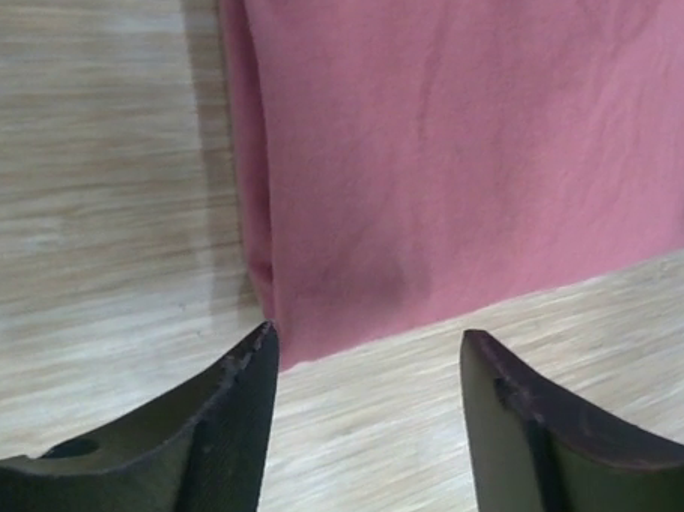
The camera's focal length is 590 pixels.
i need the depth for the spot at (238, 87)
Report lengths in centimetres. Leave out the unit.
15.1
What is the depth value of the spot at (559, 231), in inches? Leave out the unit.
8.2
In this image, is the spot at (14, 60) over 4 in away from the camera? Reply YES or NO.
YES
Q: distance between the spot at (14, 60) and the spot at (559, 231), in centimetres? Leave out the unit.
17.1
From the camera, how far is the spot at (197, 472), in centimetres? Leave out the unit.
8.3
